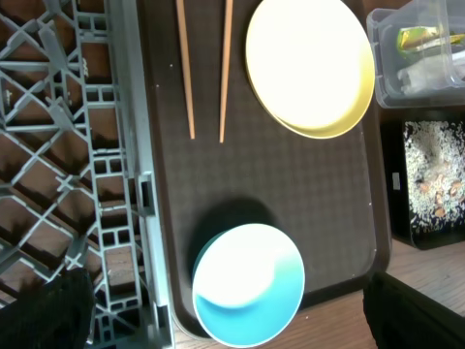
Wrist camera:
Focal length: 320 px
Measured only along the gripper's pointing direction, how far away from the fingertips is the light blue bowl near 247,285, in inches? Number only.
7.5
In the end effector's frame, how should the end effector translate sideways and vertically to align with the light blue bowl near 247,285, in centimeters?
right by 2.0 and down by 19.2
